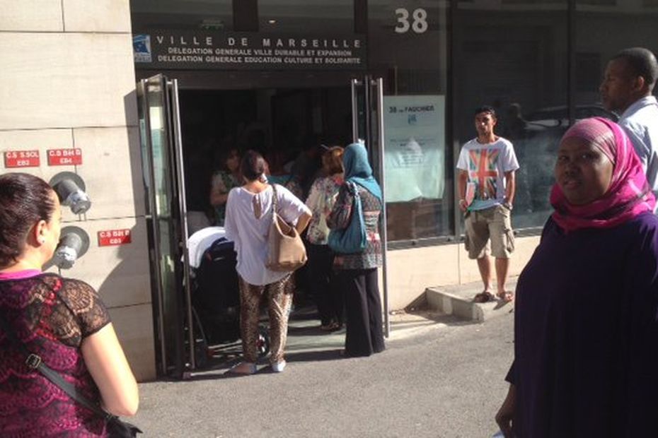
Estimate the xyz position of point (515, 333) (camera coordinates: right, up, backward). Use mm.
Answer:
(673, -415, -2508)

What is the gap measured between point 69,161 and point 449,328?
3678 mm

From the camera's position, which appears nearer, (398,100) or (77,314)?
(77,314)

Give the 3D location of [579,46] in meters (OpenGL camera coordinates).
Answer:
(2.88, 1.99, -8.00)

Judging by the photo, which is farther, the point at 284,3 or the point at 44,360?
the point at 284,3

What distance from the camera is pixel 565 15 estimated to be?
7863mm

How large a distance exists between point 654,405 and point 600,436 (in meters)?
0.20

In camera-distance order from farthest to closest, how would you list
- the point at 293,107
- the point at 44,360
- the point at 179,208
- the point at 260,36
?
the point at 293,107 → the point at 260,36 → the point at 179,208 → the point at 44,360

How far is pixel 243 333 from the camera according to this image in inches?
219

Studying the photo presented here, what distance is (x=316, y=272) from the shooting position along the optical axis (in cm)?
665

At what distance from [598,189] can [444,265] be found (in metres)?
5.31

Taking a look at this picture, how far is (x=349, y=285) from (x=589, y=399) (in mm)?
3666

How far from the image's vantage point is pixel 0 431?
2.06m

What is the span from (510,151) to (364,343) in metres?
2.34

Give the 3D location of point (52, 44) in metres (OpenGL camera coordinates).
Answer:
(-1.98, 1.25, -4.97)

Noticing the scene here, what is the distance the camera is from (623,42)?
8.30m

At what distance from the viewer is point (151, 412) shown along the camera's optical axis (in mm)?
4926

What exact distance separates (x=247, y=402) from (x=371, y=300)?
1421 millimetres

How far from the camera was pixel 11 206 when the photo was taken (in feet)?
6.70

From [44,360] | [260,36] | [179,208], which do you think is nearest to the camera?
[44,360]

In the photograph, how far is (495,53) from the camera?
24.9 feet

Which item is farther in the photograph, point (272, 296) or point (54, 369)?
point (272, 296)

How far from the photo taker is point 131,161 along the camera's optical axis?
5277 millimetres
